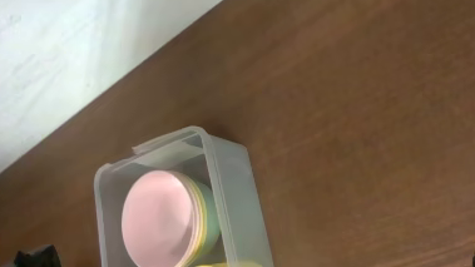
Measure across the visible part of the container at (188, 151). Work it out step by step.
Real span ~ 20.2 cm
Opposite edges: (100, 253), (264, 232)
Apparent span = sqrt((264 - 100)**2 + (253 - 232)**2) = 165 px
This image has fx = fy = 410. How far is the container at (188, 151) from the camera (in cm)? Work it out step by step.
Distance = focal length * real span / apparent span = 410 * 20.2 / 165 = 50.2 cm
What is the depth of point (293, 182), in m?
0.473
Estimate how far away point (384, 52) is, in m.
0.440
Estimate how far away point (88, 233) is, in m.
0.655
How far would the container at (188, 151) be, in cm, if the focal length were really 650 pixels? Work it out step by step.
Distance = focal length * real span / apparent span = 650 * 20.2 / 165 = 79.6 cm
